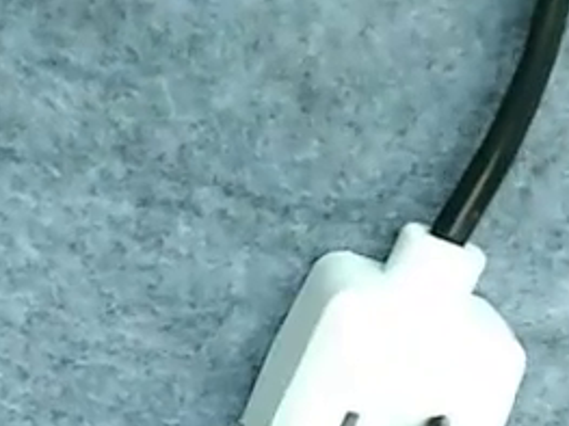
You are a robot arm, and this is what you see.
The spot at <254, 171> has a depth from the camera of 12.5 centimeters.
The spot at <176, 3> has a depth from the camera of 11.7 centimeters.
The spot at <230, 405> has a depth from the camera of 13.8 centimeters.
